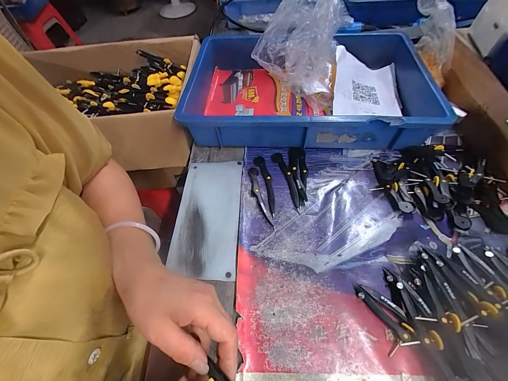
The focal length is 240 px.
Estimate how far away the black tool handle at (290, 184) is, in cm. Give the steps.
Endpoints: (272, 154), (299, 210)
Actual size ~ 10.3 cm
Size in pixels = sqrt((299 - 272)**2 + (210 - 154)**2) = 62 px
Distance from the camera = focal length * actual size / size in pixels = 240 * 10.3 / 62 = 39.9 cm
